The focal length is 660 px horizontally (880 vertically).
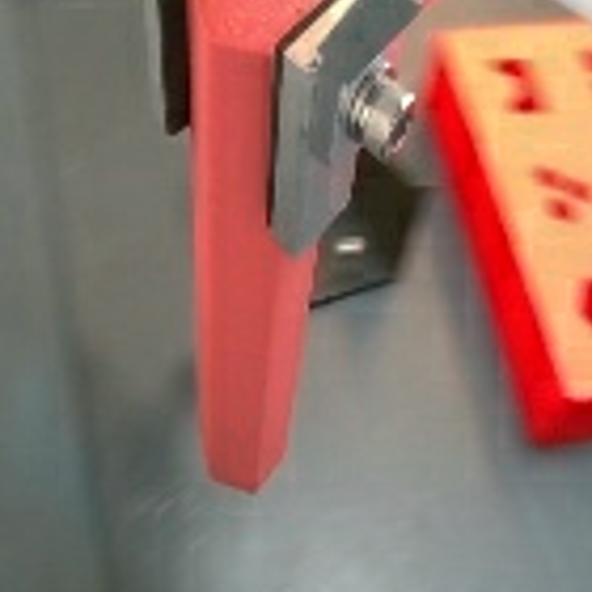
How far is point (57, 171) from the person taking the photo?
463 millimetres

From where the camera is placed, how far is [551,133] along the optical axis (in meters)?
0.468

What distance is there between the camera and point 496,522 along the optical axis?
39.9cm

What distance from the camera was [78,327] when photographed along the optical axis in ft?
1.356

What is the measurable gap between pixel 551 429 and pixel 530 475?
2.5 cm

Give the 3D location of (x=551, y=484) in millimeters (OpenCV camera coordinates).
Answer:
(151, 84, 414)

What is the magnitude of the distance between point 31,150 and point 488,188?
31.4cm

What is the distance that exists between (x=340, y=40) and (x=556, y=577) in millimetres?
346

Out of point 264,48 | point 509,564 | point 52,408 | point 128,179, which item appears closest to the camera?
point 264,48

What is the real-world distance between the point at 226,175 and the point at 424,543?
290 mm

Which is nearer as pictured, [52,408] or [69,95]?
[52,408]

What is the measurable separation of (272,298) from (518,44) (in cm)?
40.5

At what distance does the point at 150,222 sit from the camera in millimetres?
455

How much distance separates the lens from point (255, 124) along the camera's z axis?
5.08 inches

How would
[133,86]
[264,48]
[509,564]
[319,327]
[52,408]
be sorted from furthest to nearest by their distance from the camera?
[133,86] > [319,327] > [509,564] > [52,408] > [264,48]

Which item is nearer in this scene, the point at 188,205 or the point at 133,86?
the point at 188,205

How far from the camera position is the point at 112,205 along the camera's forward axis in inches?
17.95

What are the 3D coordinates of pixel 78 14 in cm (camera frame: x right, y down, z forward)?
(-18.3, -17.7, 53.2)

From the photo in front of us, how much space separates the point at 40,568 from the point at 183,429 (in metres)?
0.108

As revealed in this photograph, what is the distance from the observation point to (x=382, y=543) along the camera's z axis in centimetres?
38.4

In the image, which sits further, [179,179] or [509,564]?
[179,179]

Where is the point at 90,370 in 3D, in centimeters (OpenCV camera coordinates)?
(-12.9, 3.5, 40.2)

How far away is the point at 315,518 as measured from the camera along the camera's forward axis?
0.384 meters
